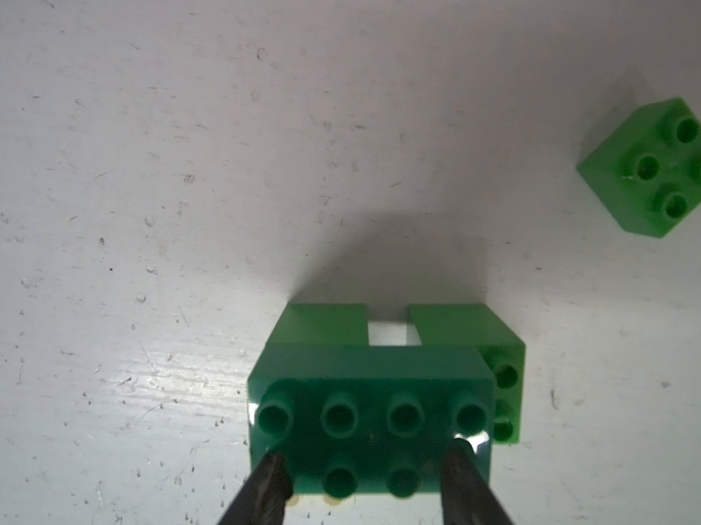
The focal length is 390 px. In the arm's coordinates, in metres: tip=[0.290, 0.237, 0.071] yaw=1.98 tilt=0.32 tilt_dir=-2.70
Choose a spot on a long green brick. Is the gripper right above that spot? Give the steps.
Long green brick: pixel (371, 384)
Where the gripper would land: (367, 462)
Error right in the image ≈ 0.002 m
Error up in the image ≈ 0.019 m
Image right, in the arm's axes = (cos(yaw), sin(yaw)) = (cos(1.98), sin(1.98)) = (-0.398, 0.917)
Image up, in the arm's axes = (-sin(yaw), cos(yaw)) = (-0.917, -0.398)
Move = error right · image right + error up · image up = 0.002 · (-0.398, 0.917) + 0.019 · (-0.917, -0.398) = (-0.018, -0.006) m
Goal = tip + move = (0.290, 0.237) + (-0.018, -0.006) = (0.272, 0.231) m
Distance to move = √((-0.018)² + (-0.006)²) = 0.019 m
Lined up (within 0.02 m)? 0.019 < 0.02, so yes
